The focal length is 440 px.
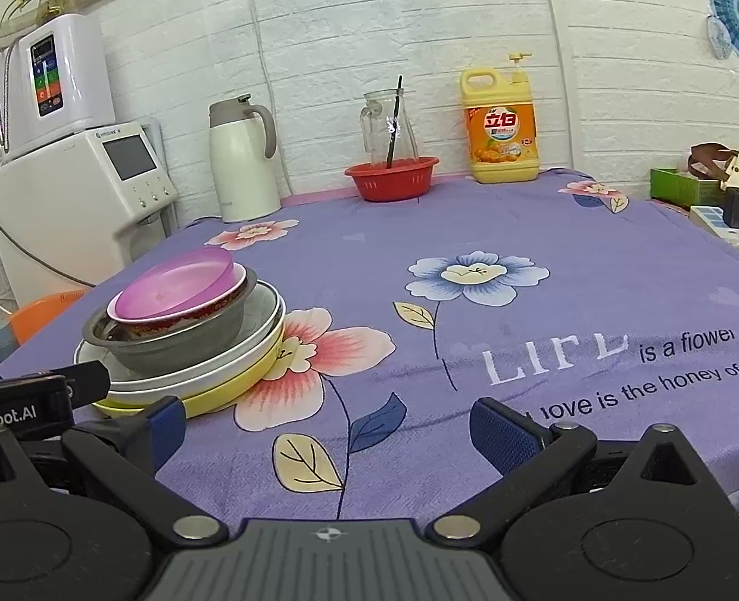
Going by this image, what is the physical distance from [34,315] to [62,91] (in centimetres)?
50.7

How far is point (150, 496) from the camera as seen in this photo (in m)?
0.061

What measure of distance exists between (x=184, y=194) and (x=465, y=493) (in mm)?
1010

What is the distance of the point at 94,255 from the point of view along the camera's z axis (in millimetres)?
819

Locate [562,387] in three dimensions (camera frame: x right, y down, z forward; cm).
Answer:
(11.8, 5.3, 25.0)

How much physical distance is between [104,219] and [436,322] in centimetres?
75.6

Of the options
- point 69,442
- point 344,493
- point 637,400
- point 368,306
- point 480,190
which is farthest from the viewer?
point 480,190

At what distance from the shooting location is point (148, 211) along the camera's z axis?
84.1 centimetres

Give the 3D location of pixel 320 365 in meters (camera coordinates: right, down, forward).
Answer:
(-0.035, 0.047, 0.320)

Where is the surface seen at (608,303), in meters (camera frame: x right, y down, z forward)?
(0.201, 0.003, 0.334)

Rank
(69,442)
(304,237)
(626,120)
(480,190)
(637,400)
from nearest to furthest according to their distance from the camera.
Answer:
(69,442)
(637,400)
(304,237)
(480,190)
(626,120)

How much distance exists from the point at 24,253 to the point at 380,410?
1.009m

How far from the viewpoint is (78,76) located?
701 millimetres

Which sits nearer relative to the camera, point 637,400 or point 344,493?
point 344,493

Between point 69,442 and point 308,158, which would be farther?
point 308,158

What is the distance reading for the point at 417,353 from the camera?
1.030ft

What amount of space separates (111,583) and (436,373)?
0.837 ft

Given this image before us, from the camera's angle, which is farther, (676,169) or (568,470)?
(676,169)

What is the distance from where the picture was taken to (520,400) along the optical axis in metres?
0.248

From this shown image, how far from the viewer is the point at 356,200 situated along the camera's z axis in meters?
0.888

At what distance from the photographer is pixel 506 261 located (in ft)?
1.491

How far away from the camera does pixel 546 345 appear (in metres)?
0.278

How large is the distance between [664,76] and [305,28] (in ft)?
2.881
